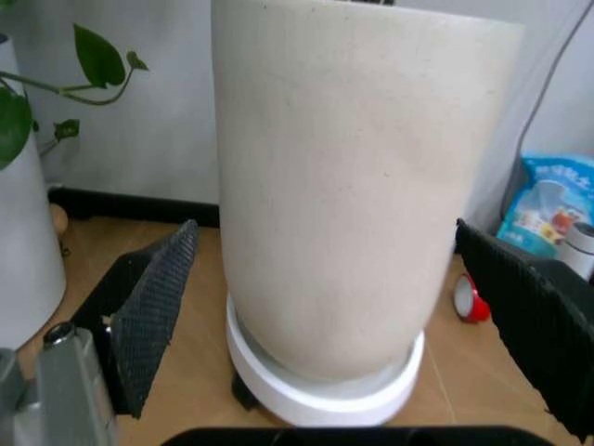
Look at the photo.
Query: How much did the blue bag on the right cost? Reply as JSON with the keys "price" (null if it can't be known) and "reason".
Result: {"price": null, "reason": "The photo doesn't show what the bag cost, so I can't tell."}
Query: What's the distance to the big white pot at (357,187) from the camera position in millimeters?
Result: 306 mm
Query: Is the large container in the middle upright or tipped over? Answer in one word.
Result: Upright
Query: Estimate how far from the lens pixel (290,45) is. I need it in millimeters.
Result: 279 mm
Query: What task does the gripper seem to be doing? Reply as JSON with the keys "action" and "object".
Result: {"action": "reaching around to grasp", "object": "large off-white pot"}
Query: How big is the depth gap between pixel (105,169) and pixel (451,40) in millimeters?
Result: 641 mm
